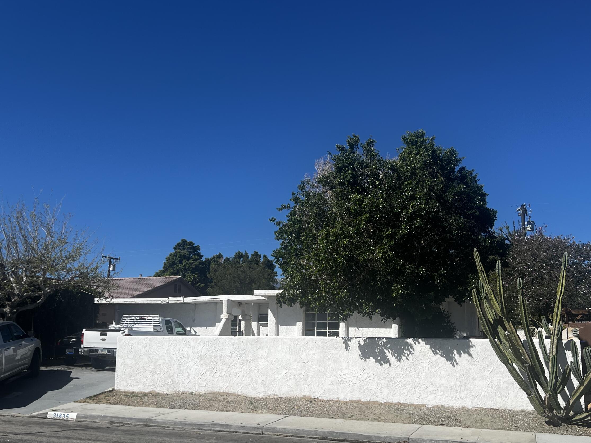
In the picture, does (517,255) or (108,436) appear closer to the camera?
(108,436)

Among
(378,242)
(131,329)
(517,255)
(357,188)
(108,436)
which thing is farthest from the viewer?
(517,255)

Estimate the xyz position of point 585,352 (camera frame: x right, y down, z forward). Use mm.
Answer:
(5764, 2617, 11479)

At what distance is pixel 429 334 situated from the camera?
2139 cm

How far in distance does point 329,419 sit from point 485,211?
10009 mm

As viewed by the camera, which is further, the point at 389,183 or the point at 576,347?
the point at 389,183

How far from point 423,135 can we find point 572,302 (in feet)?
33.6

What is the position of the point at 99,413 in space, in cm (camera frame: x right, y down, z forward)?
(-448, 438, 1263)

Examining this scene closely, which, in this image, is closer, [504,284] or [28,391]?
[28,391]

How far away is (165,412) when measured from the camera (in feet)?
42.3

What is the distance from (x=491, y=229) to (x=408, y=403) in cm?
889

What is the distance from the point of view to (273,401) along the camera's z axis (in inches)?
539

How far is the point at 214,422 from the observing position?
11.6 metres

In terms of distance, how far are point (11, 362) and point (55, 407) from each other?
253 centimetres

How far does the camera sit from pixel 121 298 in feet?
96.1

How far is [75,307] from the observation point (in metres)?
24.5

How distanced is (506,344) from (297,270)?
18.1 feet

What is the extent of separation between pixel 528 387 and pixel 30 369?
13.8 meters

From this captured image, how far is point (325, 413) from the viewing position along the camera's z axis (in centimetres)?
1253

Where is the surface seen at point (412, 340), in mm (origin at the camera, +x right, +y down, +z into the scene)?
(2700, 2760, 13152)

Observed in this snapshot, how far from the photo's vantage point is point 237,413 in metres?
12.8

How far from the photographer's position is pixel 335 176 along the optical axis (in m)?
18.0

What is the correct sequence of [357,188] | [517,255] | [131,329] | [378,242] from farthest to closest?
1. [517,255]
2. [131,329]
3. [357,188]
4. [378,242]
